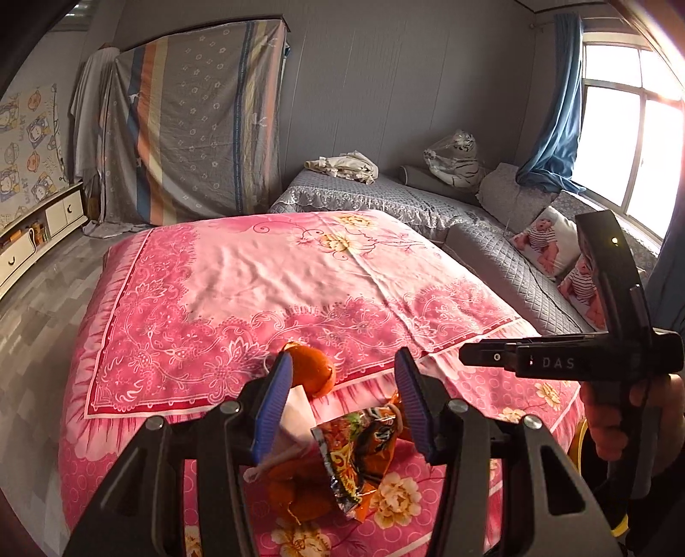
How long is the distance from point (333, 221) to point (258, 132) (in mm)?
1330

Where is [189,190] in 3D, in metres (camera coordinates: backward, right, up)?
(-1.624, -1.148, 0.750)

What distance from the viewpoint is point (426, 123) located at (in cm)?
188.3

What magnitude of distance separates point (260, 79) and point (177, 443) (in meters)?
1.91

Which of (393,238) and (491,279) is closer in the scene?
(393,238)

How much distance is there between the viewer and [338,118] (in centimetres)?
185.9

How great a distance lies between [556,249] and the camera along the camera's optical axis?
101.6 cm

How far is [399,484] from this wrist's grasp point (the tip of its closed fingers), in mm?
142

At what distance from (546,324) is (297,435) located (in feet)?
2.80

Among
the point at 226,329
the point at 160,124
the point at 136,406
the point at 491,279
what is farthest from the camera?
the point at 160,124

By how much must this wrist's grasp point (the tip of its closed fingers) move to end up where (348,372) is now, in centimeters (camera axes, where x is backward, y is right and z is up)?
(-15.2, 0.6, -5.5)

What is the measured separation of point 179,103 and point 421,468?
86.74 inches

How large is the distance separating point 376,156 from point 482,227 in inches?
45.64

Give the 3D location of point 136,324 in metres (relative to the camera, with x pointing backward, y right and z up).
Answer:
(-0.266, -0.271, -0.044)

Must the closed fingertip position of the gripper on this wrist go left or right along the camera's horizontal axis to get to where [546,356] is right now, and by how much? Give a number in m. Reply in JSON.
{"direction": "right", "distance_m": 0.115}

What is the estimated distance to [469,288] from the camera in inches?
18.13

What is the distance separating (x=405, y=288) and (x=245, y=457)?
405 mm

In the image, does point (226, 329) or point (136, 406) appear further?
point (226, 329)

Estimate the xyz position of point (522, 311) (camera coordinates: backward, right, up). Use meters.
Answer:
(-0.772, 0.632, -0.072)

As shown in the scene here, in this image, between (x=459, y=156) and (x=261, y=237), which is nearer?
(x=261, y=237)

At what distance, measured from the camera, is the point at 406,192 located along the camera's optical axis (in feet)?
5.67

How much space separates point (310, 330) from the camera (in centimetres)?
33.2

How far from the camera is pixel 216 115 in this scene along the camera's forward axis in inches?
52.93

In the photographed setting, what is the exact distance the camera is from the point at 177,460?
58 millimetres

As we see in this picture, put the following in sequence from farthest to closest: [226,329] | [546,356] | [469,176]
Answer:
[469,176] > [226,329] > [546,356]

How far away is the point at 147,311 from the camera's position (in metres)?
0.29

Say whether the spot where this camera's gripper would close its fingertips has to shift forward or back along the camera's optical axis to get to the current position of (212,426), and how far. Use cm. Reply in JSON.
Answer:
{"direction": "back", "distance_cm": 6.5}
